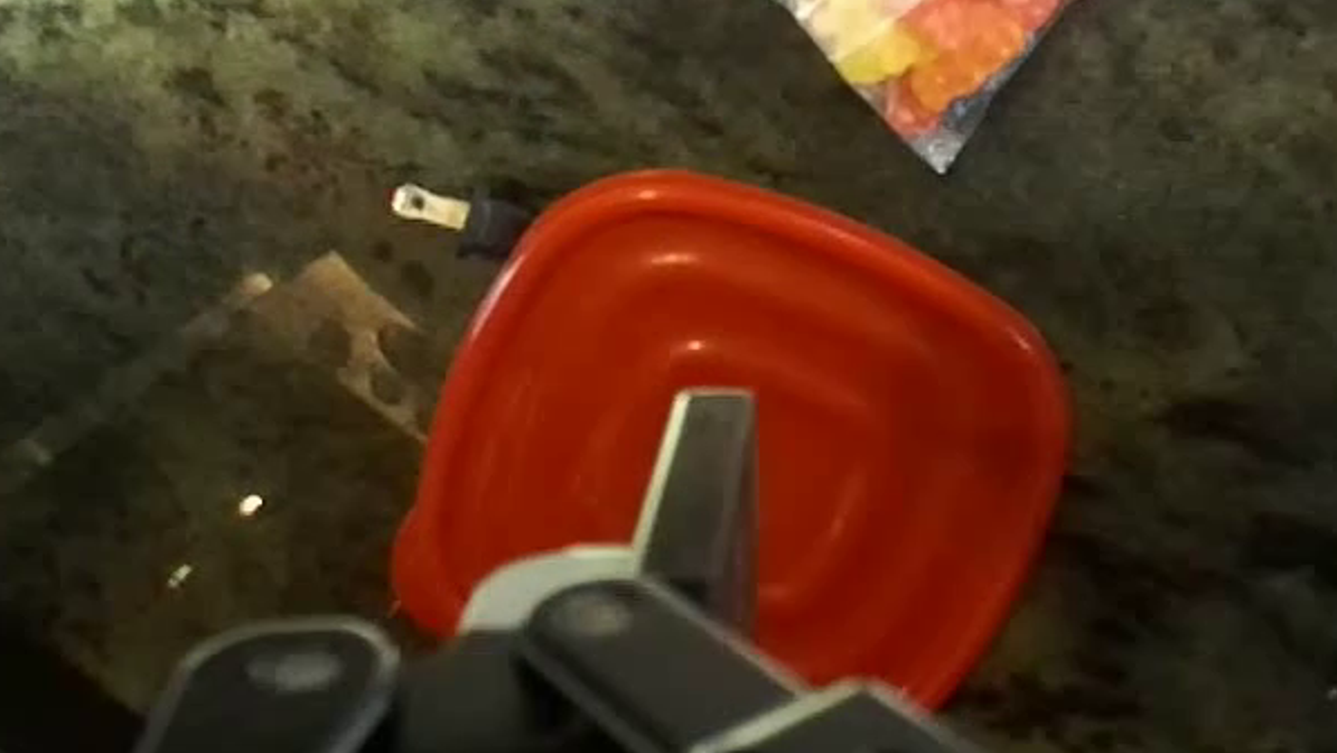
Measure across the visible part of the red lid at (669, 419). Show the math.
Physical size ~ 15.7 cm
Edge pixels: (445, 387), (1060, 475)
Size in the image = sqrt((1060 - 445)**2 + (475 - 387)**2) = 621 px
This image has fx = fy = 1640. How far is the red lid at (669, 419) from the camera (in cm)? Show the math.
Depth = focal length * physical size / size in the image = 1640 * 15.7 / 621 = 41.5 cm
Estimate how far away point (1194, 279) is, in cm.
41.2
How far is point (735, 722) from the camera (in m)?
0.098
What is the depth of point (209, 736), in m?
0.102
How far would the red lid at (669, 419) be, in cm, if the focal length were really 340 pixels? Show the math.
Depth = focal length * physical size / size in the image = 340 * 15.7 / 621 = 8.6 cm
